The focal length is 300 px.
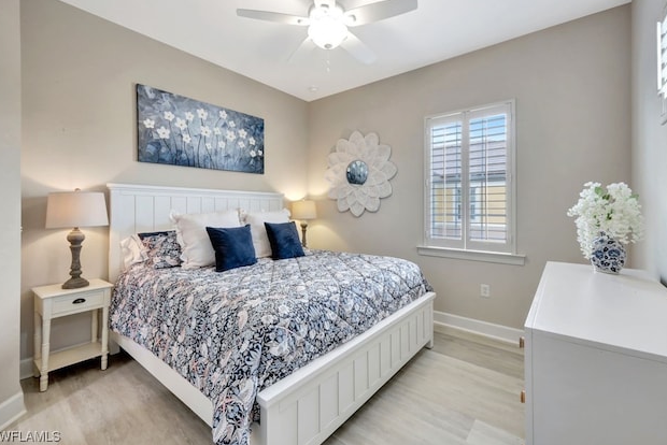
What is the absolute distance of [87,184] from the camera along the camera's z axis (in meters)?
2.43

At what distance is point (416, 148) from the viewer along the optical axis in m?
3.36

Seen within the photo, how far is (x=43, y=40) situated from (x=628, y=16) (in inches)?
174

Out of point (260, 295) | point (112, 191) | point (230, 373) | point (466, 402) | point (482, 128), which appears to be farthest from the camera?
point (482, 128)

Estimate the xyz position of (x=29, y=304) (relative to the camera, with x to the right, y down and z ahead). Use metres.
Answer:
(-2.24, 0.60, 2.16)

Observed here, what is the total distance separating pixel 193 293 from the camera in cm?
172

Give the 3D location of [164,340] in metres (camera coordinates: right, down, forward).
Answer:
(-1.01, 0.70, 1.77)

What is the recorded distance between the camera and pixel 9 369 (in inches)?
67.7

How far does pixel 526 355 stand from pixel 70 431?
231 cm

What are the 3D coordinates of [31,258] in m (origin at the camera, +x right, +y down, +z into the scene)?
(-2.23, 0.27, 2.17)

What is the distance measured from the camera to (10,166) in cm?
170

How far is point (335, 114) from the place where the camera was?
4.08 metres

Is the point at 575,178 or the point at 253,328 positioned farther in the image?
the point at 575,178

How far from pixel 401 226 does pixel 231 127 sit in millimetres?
2280

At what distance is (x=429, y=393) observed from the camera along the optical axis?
6.76 feet

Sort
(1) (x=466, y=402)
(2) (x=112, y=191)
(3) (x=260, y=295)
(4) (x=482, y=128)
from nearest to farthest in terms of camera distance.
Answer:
(3) (x=260, y=295)
(1) (x=466, y=402)
(2) (x=112, y=191)
(4) (x=482, y=128)

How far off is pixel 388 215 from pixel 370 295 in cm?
176

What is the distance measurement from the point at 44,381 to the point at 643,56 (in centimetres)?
444

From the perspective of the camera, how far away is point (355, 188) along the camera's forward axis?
12.7 feet

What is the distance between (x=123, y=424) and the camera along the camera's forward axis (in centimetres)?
172

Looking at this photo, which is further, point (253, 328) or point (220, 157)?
point (220, 157)

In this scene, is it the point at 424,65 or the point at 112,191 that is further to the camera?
the point at 424,65

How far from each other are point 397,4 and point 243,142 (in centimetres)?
229
